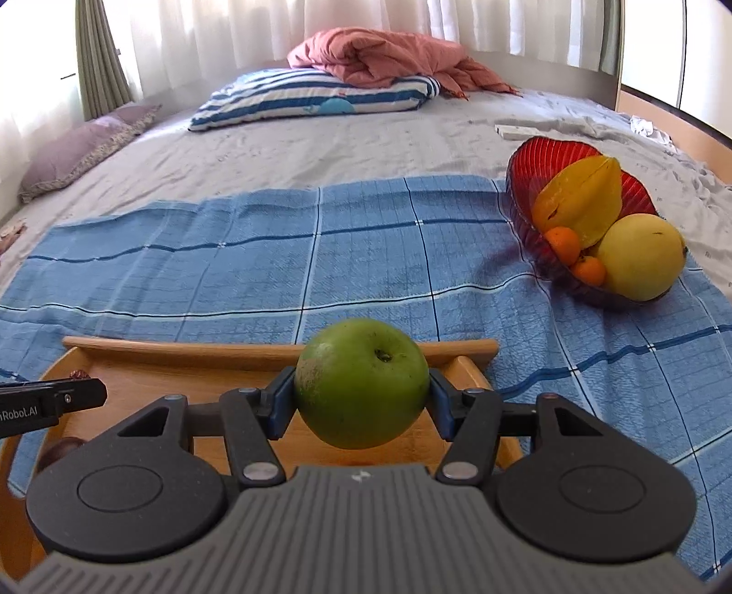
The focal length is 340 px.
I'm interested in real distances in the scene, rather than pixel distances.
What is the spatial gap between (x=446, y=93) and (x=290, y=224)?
0.87 meters

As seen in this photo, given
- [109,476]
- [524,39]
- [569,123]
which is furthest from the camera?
[524,39]

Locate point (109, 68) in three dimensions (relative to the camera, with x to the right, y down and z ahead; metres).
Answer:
(-1.104, -0.975, 0.930)

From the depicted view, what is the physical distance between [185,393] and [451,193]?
35.1cm

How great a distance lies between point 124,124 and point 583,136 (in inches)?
61.73

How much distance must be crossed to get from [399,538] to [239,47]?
1565 mm

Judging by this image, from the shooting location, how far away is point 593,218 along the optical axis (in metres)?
0.27

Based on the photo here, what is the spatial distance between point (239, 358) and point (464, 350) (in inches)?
6.06

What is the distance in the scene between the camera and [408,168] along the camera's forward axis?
0.50 meters

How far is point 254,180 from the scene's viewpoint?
1.693ft

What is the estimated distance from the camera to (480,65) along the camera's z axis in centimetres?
101.6

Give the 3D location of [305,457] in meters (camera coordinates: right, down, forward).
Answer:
(-0.034, 0.099, 0.184)

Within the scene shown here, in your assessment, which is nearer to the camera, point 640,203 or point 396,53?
point 640,203

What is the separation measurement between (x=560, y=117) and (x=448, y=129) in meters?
0.43

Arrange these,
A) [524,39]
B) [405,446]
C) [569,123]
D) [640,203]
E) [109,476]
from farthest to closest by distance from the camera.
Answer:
[524,39]
[569,123]
[640,203]
[405,446]
[109,476]

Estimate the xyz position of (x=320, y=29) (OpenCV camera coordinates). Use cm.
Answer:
(-16.3, -104.0, 105.9)

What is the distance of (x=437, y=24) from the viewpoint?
1.03 meters

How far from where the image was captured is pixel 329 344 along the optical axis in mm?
118

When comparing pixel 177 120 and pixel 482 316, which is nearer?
pixel 482 316

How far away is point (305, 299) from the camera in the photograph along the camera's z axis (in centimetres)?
29.2

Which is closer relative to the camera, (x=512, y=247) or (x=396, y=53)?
(x=512, y=247)

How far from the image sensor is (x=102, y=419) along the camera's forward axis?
0.20 m

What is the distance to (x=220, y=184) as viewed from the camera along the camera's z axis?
0.52 meters
